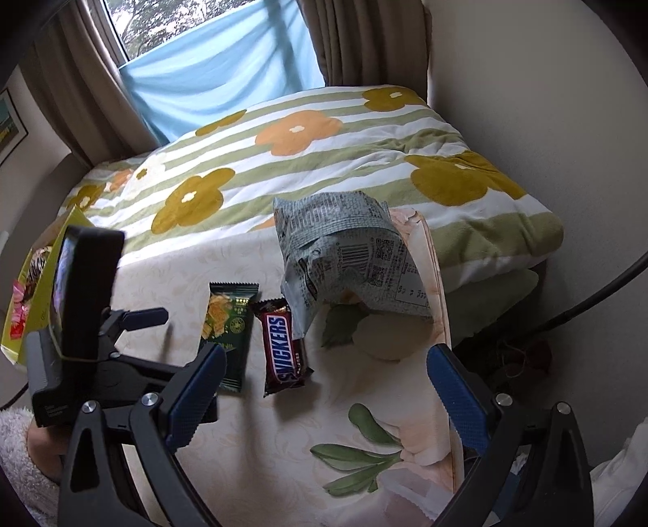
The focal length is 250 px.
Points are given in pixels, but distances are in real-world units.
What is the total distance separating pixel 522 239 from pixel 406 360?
341 mm

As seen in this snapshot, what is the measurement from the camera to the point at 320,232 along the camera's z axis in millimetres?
151

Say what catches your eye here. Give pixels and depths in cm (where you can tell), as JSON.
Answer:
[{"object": "window", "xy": [161, 24]}, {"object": "striped floral quilt", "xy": [324, 161], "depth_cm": 61.1}]

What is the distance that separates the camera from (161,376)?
11.4 cm

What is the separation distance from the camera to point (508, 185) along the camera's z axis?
0.361m

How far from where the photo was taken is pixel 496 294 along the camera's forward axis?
1.330 ft

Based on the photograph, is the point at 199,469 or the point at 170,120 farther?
the point at 170,120

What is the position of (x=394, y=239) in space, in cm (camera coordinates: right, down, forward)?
(4.6, -2.5, 15.8)

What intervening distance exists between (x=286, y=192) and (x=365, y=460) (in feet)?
1.850

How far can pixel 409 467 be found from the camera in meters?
0.129

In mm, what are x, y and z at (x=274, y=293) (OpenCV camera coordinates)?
(-45, 15, 221)

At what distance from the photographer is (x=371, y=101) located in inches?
29.31

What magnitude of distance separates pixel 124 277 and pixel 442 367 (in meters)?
0.398

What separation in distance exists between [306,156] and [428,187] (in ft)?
1.206

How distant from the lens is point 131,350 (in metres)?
0.219

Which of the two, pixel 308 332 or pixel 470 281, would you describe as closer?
pixel 308 332

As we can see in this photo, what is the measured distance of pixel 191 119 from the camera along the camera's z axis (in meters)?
1.106

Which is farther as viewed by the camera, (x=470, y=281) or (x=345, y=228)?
(x=470, y=281)
